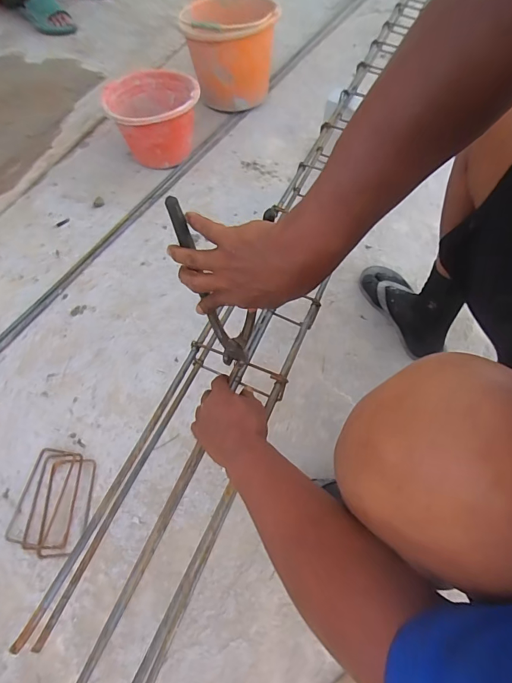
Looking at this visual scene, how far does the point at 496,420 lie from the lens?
7.57 inches

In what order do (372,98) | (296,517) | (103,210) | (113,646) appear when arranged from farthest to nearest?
(103,210), (113,646), (296,517), (372,98)

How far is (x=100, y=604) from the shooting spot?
590 millimetres

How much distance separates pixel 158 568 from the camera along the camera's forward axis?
24.34 inches

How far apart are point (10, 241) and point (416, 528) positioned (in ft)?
3.539

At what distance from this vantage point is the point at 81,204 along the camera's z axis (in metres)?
1.026

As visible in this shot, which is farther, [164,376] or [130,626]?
[164,376]

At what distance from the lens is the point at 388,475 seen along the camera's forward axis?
20.9 centimetres

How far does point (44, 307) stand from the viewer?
832 millimetres

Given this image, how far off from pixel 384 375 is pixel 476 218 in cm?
39.7

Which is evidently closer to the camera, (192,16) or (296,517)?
(296,517)

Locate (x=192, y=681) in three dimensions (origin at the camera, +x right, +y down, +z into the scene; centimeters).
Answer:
(-9.2, 49.4, 55.6)

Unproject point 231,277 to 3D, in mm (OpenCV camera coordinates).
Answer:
(-23, -61, 365)

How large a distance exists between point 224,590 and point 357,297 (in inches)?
25.10

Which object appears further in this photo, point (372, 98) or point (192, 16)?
point (192, 16)

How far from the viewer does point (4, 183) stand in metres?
1.043

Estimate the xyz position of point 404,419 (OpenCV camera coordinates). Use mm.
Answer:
(81, 42, 208)

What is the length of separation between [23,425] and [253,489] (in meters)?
0.574

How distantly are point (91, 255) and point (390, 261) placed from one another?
72.9 cm

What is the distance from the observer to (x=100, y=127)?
1.191 meters

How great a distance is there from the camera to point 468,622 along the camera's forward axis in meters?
0.197

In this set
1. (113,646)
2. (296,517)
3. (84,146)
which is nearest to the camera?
(296,517)

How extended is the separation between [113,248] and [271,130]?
0.687 m
